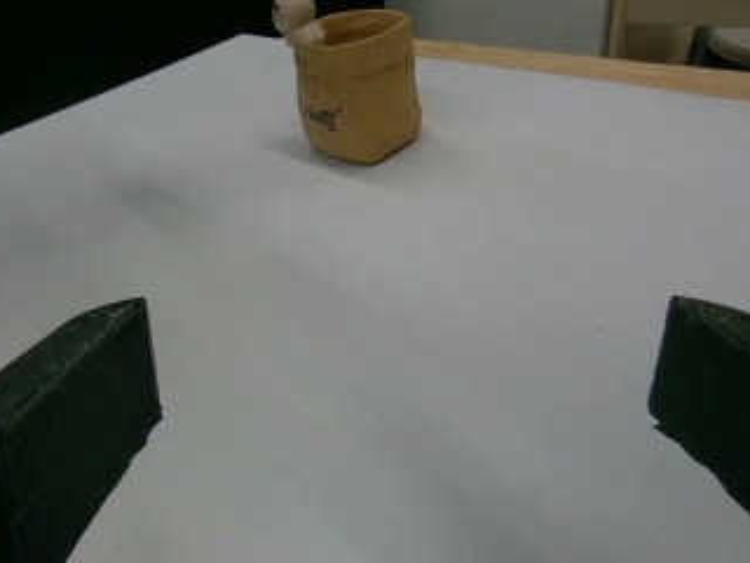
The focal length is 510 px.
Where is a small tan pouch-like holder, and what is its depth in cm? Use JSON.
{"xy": [357, 92], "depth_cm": 30.5}
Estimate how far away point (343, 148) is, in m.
0.33
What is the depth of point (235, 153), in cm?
39.0
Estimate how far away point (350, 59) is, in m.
0.29
